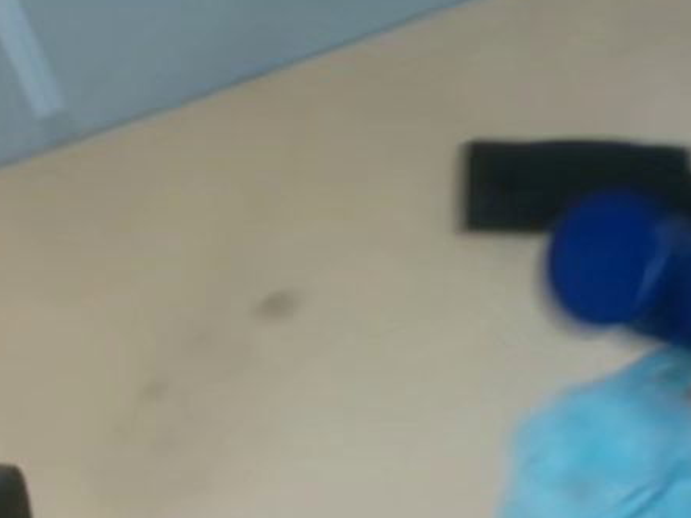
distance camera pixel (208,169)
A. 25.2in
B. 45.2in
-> A
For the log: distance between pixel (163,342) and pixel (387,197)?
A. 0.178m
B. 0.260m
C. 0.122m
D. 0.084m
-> A
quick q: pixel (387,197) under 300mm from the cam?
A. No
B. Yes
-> A
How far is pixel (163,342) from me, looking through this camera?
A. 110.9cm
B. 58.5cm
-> B
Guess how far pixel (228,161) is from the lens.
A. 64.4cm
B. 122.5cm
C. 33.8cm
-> A
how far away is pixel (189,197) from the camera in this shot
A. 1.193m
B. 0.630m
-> B
